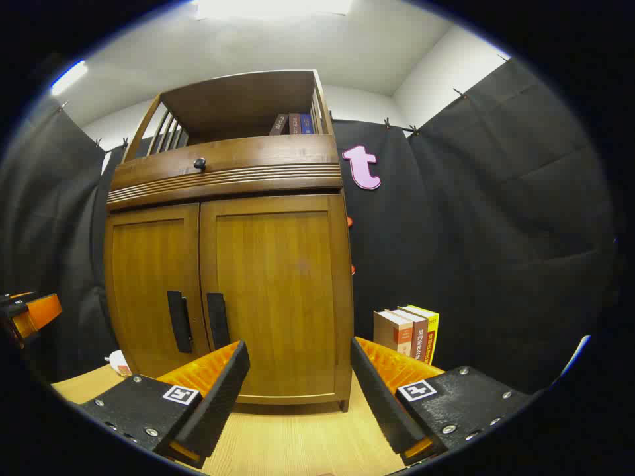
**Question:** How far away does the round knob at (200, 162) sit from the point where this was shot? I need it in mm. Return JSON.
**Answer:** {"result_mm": 373}

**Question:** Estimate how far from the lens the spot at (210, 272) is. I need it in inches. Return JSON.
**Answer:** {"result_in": 14.7}

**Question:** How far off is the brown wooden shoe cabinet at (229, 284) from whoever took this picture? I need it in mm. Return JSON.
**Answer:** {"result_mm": 374}

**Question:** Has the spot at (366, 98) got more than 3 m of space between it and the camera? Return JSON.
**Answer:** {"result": false}

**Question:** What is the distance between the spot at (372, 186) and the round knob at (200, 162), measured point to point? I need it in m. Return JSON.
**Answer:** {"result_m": 0.896}

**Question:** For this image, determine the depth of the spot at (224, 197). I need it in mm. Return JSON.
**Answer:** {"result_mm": 402}

